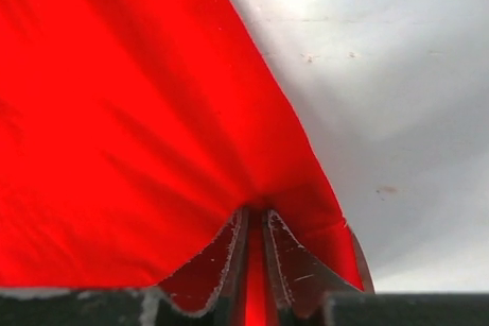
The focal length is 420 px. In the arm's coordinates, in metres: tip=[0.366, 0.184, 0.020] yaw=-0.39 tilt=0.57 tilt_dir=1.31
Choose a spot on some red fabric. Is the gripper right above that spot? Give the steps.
Red fabric: at (101, 108)
Where the gripper would land: (255, 216)
Gap right in the image ≈ -0.053 m
Gap up in the image ≈ 0.039 m
Image right, in the arm's axes = (cos(yaw), sin(yaw)) = (cos(-0.39), sin(-0.39)) = (0.925, -0.380)
Image up, in the arm's axes = (-sin(yaw), cos(yaw)) = (0.380, 0.925)
Move = gap right × image right + gap up × image up = -0.053 × (0.925, -0.380) + 0.039 × (0.380, 0.925) = (-0.034, 0.056) m
Goal = tip + move = (0.366, 0.184) + (-0.034, 0.056) = (0.332, 0.240) m
Distance to move = √((-0.034)² + 0.056²) = 0.066 m
Lined up (within 0.02 m)? 0.066 ≥ 0.02, so no
